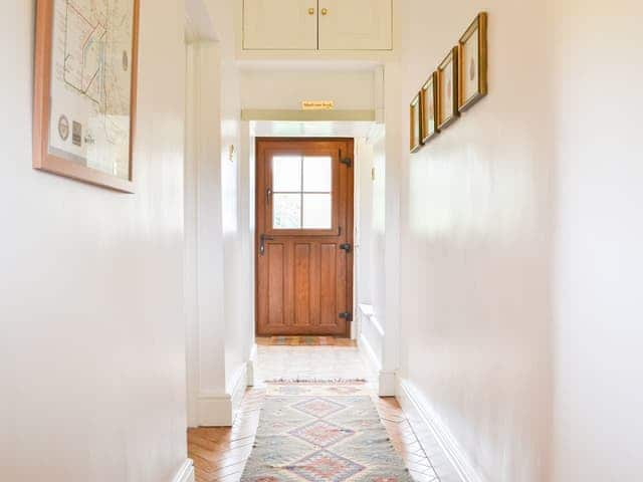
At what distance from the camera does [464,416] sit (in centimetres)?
213

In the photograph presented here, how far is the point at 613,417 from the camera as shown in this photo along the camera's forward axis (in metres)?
1.08

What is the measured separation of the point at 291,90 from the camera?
154 inches

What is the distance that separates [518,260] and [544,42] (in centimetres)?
51

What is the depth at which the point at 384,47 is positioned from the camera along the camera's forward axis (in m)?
3.63

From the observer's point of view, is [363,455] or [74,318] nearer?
[74,318]

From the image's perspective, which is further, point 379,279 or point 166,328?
point 379,279

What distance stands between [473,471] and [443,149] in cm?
119

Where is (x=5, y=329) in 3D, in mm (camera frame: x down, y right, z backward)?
(126, -447, -903)

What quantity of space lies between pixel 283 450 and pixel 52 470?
180 centimetres

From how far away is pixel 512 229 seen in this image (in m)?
1.62

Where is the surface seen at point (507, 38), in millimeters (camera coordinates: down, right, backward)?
(-527, 485, -1660)

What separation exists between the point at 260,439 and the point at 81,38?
86.2 inches

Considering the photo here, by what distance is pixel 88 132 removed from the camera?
120 centimetres

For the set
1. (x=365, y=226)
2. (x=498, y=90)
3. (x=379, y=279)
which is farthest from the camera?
(x=365, y=226)

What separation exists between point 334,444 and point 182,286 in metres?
1.18

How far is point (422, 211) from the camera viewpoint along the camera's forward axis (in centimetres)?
296

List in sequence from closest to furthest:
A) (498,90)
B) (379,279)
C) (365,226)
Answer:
(498,90), (379,279), (365,226)

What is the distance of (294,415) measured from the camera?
3344mm

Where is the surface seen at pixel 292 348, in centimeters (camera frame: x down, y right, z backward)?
(91, -24, -538)

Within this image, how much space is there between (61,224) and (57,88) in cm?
23

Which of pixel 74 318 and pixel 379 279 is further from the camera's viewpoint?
pixel 379 279

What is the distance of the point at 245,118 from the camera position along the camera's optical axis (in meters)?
3.87
